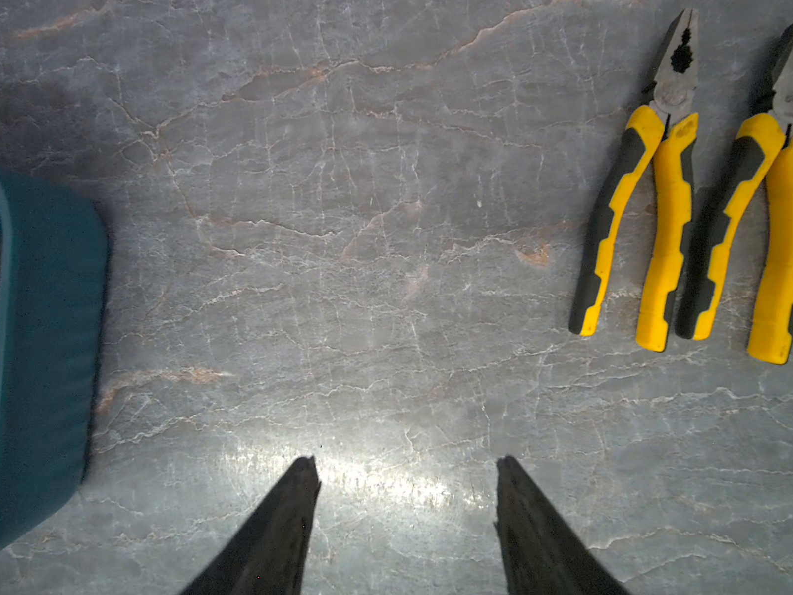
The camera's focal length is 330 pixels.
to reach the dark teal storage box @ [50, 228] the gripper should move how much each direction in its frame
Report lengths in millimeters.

left: 208 mm; up: 30 mm; forward: 125 mm

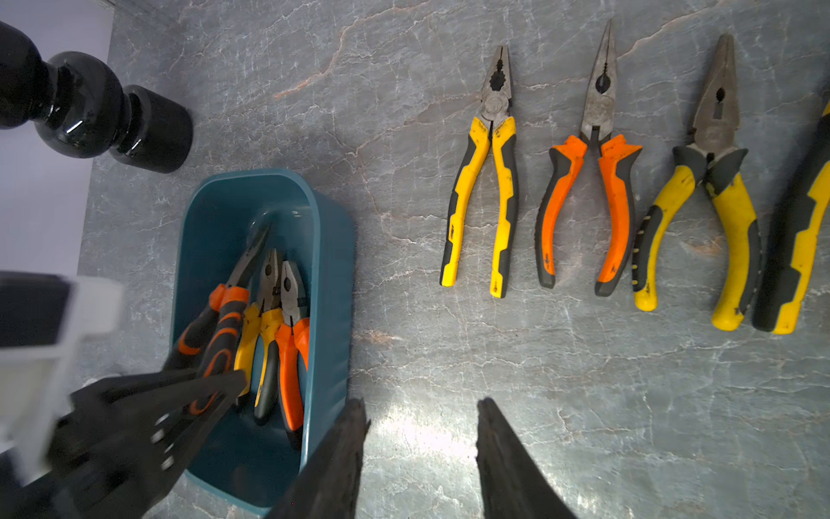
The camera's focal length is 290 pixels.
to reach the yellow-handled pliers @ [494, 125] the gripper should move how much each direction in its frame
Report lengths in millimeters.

right: 57 mm; up: 70 mm; forward: 177 mm

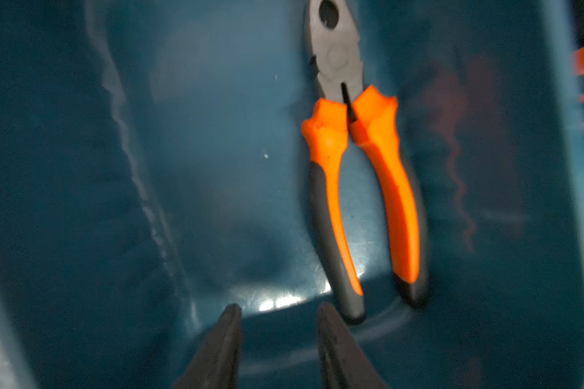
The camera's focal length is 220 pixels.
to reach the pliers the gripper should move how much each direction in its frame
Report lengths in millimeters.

right: 36 mm; up: 75 mm; forward: 48 mm

